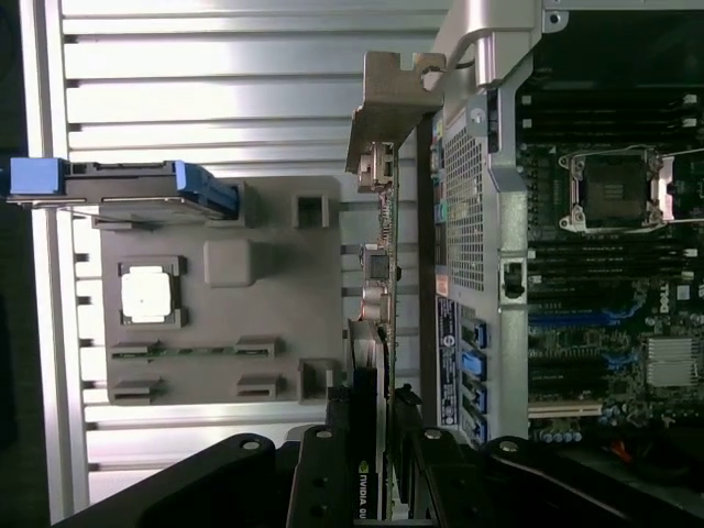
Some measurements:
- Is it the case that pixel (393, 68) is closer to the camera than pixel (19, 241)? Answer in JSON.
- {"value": true}
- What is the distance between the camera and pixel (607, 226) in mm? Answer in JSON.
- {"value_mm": 393}
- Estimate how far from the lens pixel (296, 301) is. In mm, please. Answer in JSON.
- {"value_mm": 404}
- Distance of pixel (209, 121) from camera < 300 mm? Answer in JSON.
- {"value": false}
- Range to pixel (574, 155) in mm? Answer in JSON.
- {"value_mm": 389}
